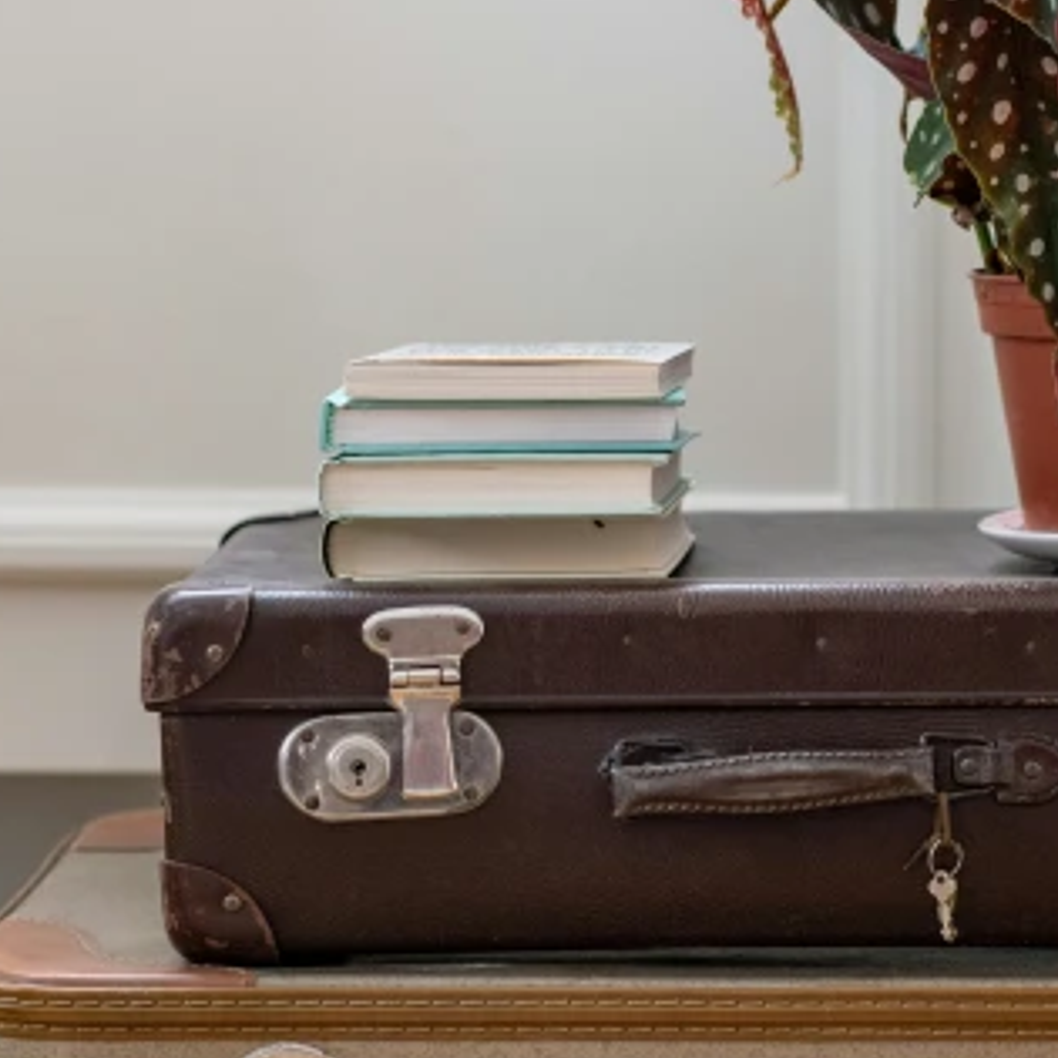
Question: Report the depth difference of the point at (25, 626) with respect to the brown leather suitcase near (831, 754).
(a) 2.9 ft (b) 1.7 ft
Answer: b

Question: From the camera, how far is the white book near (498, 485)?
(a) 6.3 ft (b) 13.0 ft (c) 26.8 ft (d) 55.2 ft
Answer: a

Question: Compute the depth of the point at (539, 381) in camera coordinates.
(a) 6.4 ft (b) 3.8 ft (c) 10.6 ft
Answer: a

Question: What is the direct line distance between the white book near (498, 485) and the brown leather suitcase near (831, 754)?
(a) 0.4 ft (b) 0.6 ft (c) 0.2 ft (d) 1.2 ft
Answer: b

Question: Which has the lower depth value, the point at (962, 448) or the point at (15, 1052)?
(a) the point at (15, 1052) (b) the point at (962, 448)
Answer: a

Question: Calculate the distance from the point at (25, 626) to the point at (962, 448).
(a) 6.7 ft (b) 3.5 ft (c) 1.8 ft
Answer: c

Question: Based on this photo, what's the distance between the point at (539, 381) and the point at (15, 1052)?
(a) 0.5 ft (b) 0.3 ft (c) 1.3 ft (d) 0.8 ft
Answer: c

